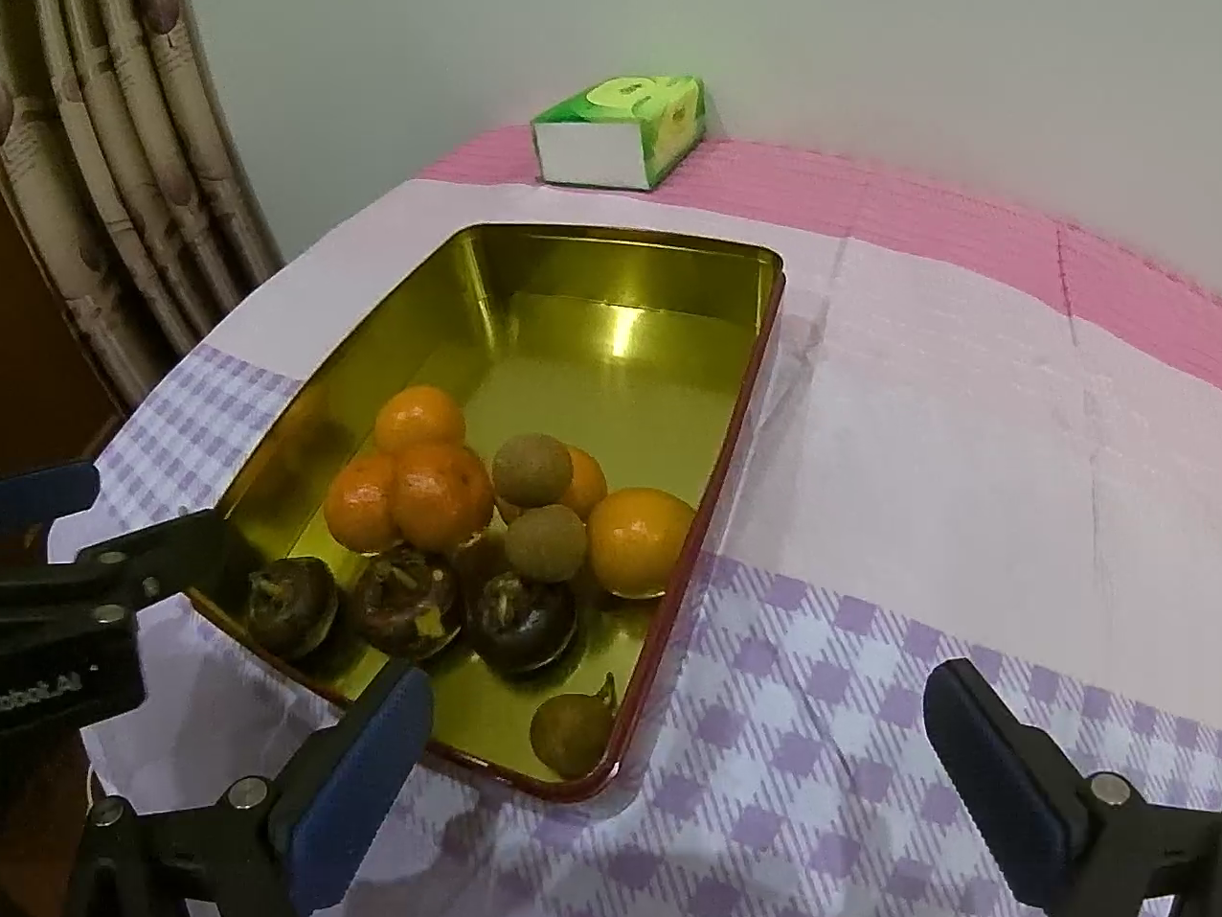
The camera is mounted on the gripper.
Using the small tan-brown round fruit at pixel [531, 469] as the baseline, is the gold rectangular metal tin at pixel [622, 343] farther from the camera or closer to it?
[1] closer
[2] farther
2
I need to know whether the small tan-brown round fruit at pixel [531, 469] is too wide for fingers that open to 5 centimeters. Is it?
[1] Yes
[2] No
2
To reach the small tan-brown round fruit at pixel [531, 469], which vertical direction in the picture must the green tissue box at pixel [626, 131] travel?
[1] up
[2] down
2
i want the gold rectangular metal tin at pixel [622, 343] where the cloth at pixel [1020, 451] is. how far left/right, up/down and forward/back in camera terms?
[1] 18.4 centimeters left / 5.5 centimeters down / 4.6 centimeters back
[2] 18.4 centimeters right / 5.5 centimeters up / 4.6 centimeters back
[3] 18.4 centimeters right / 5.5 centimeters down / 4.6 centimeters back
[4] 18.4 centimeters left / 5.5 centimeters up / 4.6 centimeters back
3
